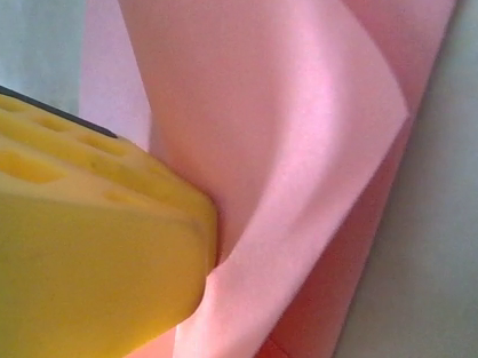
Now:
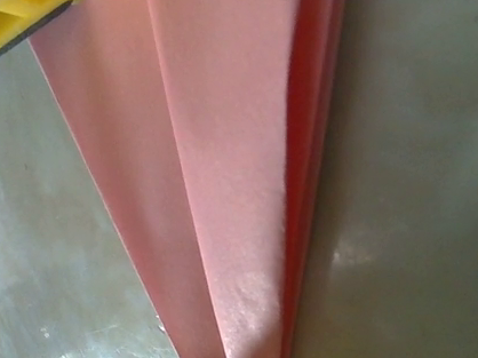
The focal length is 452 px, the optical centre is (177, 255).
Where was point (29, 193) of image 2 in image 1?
hidden
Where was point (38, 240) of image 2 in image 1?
out of view
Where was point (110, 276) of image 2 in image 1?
out of view
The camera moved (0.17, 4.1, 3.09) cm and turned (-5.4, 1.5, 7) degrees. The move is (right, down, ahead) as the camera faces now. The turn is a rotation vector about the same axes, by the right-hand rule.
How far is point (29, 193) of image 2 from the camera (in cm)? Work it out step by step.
Same point in image 1: hidden, so can't triangulate
Estimated depth: about 14.0 cm
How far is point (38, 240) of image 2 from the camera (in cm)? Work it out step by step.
Same point in image 1: out of view, so can't triangulate
Estimated depth: about 14.6 cm
